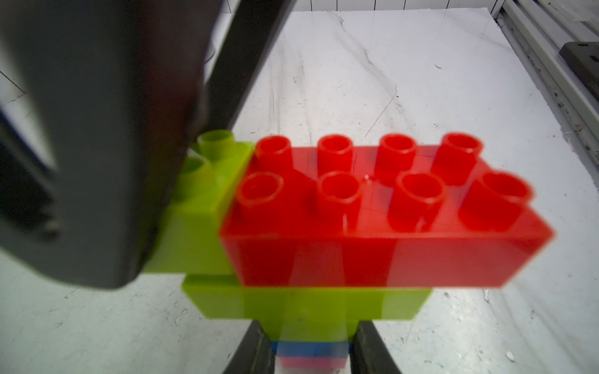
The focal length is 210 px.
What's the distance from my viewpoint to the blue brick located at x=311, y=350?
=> 0.083 m
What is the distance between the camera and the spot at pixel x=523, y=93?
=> 0.216 m
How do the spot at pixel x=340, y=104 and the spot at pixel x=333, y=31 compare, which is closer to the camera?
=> The spot at pixel x=340, y=104
